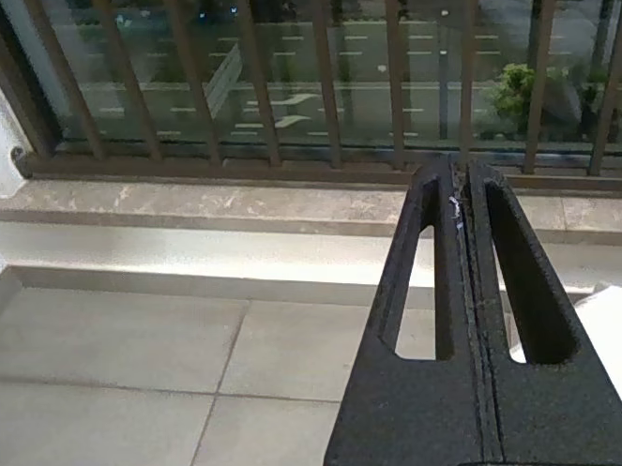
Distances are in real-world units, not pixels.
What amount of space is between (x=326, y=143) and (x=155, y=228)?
39.9 cm

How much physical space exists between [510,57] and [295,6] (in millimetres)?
384

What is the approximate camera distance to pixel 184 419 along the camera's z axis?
4.209 feet

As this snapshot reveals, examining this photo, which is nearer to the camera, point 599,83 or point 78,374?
point 599,83

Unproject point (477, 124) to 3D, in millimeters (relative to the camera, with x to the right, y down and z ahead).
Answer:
(323, -211, 1145)

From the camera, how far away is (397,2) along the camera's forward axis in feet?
3.251

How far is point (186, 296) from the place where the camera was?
1507mm

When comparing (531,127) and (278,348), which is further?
(278,348)

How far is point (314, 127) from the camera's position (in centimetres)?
122.7

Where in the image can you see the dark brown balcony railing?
(402, 169)

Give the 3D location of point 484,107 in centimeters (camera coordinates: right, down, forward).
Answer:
(32.8, -23.8, 111.3)

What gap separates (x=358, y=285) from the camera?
4.444ft

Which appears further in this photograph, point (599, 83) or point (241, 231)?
point (241, 231)

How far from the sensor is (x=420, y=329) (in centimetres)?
132.3

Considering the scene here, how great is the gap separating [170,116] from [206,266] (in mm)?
350

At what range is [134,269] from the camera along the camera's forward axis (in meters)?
1.489

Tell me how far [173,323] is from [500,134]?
2.749 ft

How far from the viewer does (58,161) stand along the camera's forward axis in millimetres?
1392
